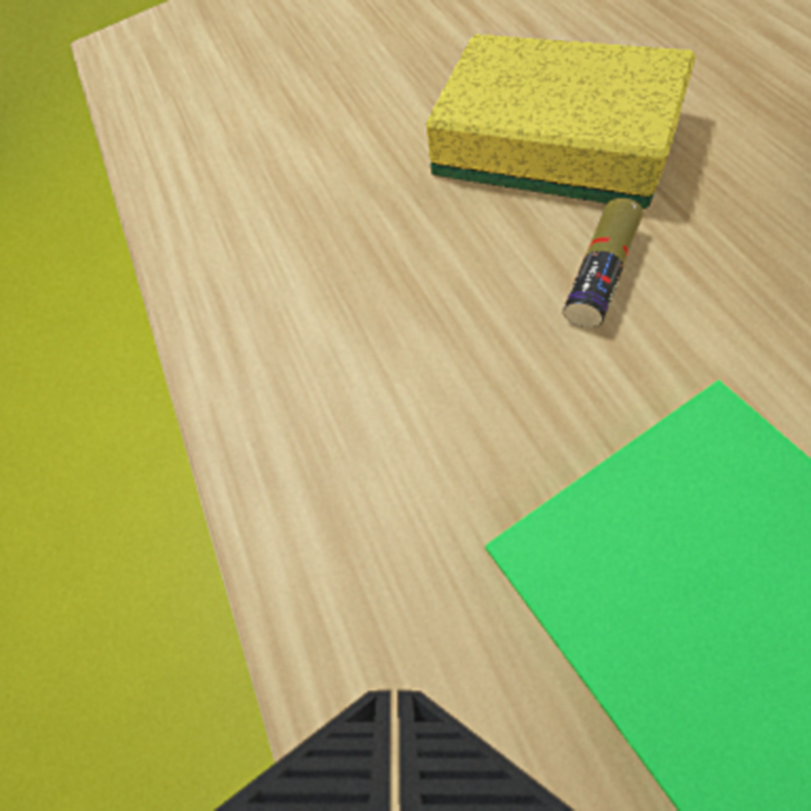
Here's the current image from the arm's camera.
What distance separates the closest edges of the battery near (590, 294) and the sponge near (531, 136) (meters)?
0.008
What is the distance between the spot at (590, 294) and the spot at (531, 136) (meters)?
0.069
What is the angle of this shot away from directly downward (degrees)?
27
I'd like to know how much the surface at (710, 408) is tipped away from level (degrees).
0
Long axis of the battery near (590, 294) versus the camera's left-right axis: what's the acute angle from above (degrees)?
65
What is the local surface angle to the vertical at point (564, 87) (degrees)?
90
